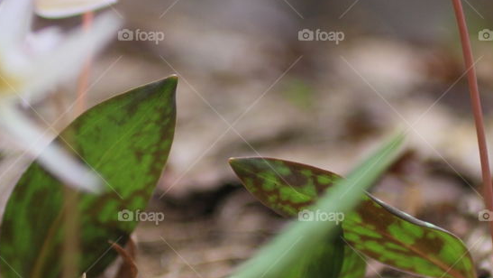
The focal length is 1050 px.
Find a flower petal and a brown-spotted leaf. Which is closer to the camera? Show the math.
Flower petal: pixel (46, 149), depth ~ 18.0 cm
Brown-spotted leaf: pixel (361, 222), depth ~ 23.9 cm
Compare the depths: 18.0 < 23.9
Closer: flower petal
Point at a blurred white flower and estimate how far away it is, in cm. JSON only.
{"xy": [10, 67], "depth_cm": 19.8}
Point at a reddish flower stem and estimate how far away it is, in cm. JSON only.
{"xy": [475, 112], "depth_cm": 23.7}
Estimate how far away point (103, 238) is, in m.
0.28
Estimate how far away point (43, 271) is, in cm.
27.2
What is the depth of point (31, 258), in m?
0.27
